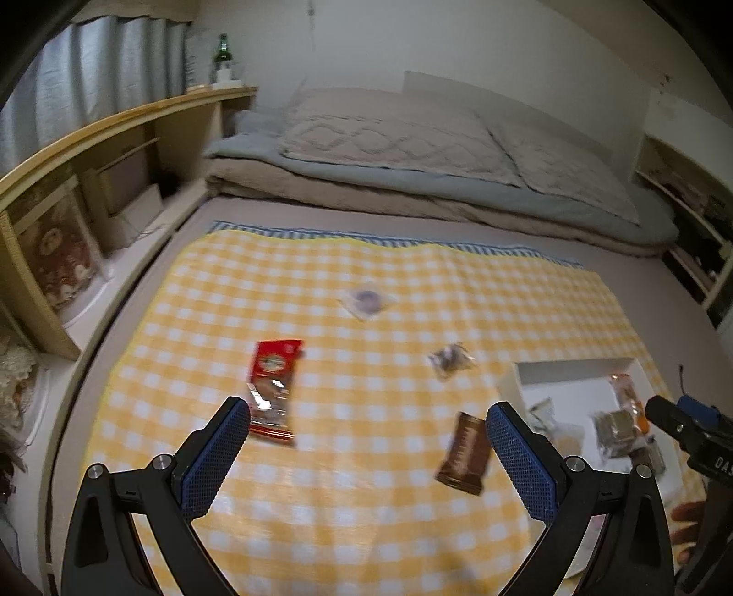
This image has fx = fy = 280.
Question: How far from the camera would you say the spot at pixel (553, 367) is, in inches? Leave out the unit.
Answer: 12.2

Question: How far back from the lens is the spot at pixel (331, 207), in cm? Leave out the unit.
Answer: 68.3

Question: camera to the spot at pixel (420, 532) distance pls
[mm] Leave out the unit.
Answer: 220

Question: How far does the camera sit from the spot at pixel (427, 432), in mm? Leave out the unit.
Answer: 300

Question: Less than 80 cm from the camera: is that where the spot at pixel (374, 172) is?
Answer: Yes.

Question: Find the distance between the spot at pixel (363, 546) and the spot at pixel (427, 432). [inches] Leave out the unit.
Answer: 5.6

